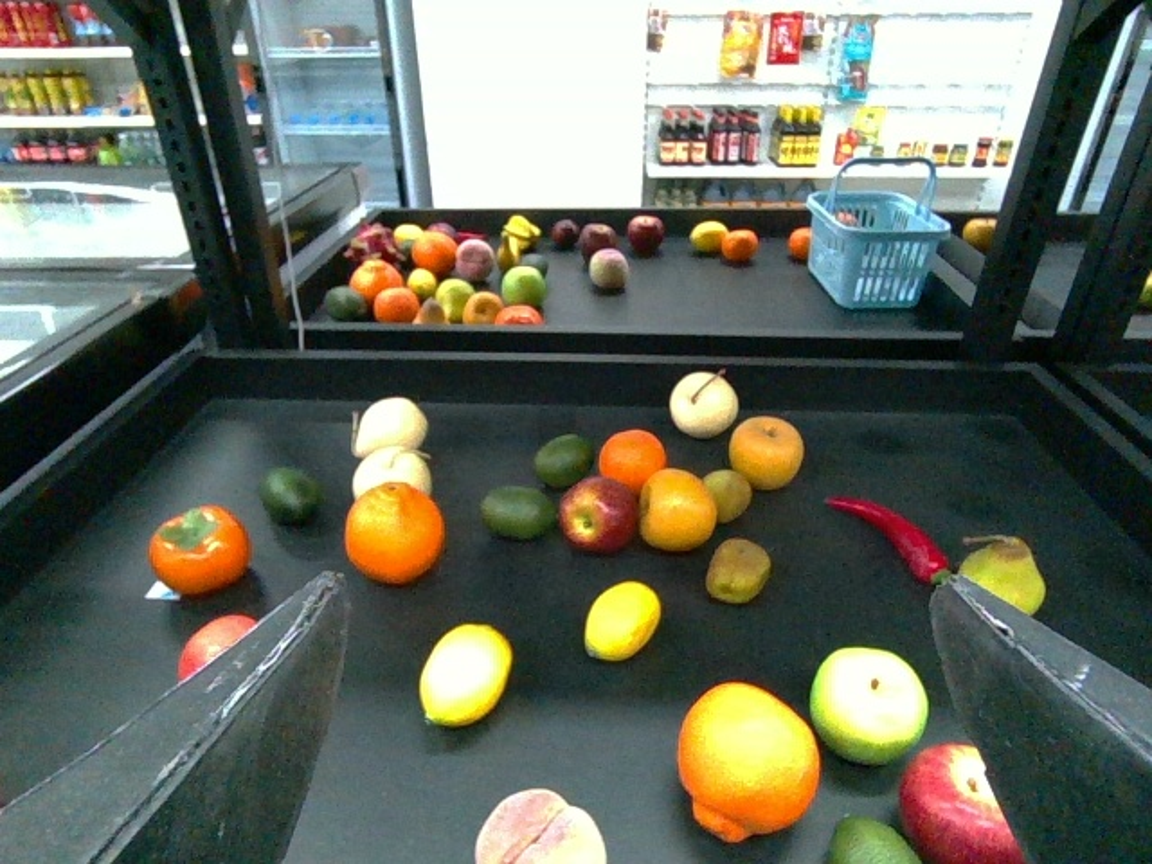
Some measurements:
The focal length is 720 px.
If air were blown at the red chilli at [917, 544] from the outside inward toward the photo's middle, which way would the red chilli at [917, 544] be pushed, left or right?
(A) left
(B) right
A
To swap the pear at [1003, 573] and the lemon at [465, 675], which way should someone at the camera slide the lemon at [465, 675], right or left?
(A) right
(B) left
A
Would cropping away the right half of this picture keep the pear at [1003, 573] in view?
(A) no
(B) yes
A
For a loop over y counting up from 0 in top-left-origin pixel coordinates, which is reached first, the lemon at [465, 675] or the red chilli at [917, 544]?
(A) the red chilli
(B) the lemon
A
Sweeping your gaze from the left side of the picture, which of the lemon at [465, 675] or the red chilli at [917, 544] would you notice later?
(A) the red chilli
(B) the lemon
A
